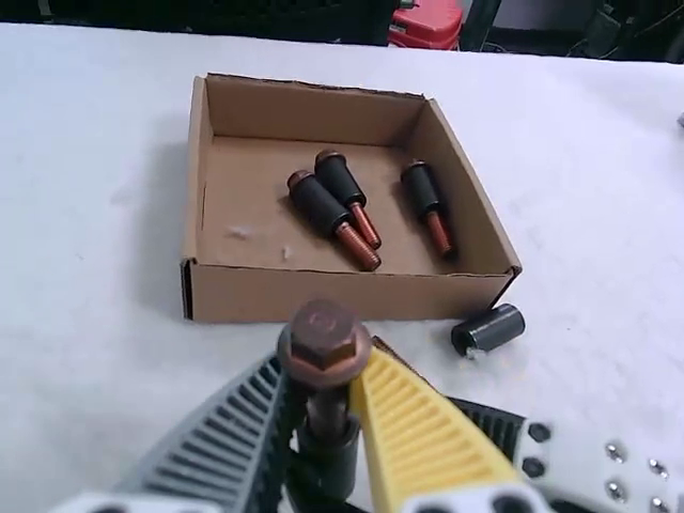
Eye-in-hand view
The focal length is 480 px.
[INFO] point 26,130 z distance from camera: 278 millimeters
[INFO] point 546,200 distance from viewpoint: 333 millimeters
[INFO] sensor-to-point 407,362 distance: 225 millimeters
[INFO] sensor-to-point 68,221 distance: 241 millimeters
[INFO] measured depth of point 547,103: 432 millimeters
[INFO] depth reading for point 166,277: 230 millimeters
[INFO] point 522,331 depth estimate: 243 millimeters
